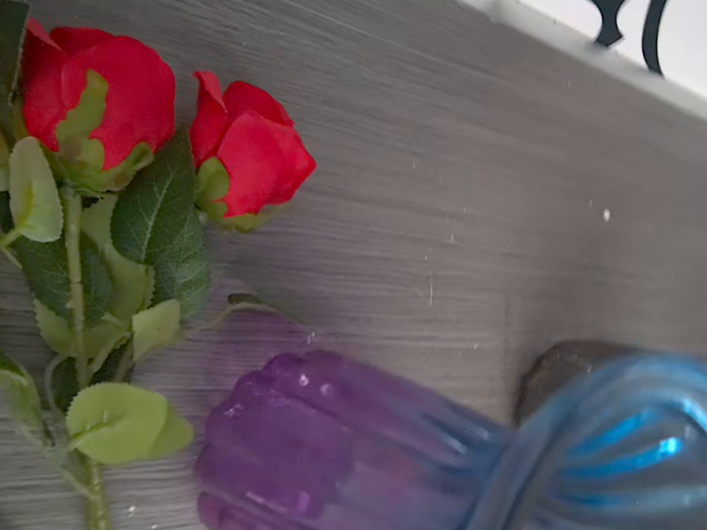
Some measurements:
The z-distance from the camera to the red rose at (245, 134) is 0.221 m.
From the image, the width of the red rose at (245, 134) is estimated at 0.044 m.
